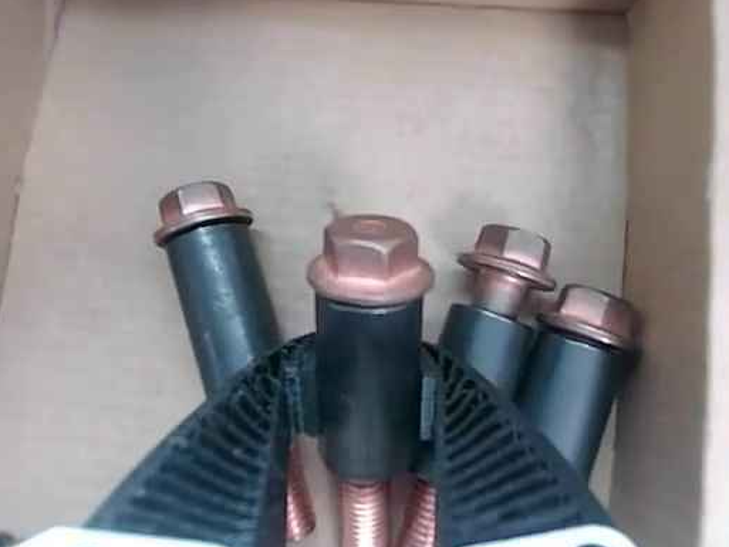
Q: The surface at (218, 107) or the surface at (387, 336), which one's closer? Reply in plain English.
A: The surface at (387, 336) is closest.
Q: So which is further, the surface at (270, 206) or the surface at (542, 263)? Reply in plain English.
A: Looks like the surface at (270, 206).
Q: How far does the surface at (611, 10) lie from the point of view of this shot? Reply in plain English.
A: Looks like 0.144 meters.
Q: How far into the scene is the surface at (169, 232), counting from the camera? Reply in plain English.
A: The camera is 0.133 meters from the surface at (169, 232).
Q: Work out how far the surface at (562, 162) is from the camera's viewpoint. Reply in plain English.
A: 0.142 meters.
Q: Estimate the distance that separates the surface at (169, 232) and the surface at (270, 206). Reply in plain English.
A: ~0.025 meters
